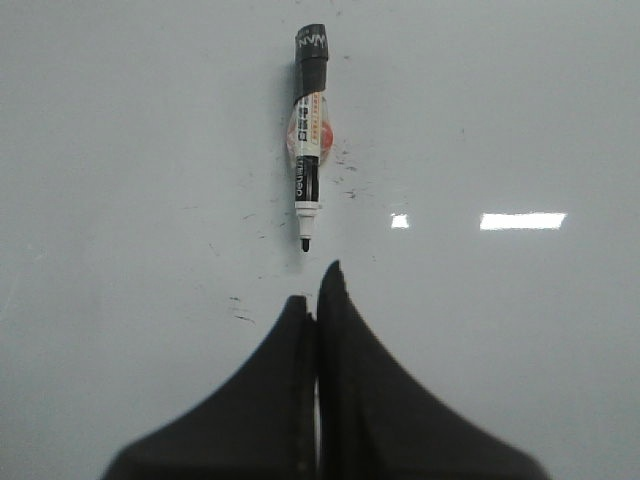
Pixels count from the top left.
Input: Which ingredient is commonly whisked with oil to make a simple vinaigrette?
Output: Vinegar
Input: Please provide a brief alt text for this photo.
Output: Gripper approaching an object on a pale surface
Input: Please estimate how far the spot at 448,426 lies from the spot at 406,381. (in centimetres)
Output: 1.6 cm
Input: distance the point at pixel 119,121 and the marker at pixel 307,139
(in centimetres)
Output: 13.4 cm
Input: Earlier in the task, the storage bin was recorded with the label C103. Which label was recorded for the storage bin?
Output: C103
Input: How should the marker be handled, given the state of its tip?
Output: Grasp the barrel, avoiding the exposed tip
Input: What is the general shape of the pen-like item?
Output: It is long, narrow and roughly cylindrical.
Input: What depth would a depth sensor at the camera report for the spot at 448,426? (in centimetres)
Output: 6.8 cm
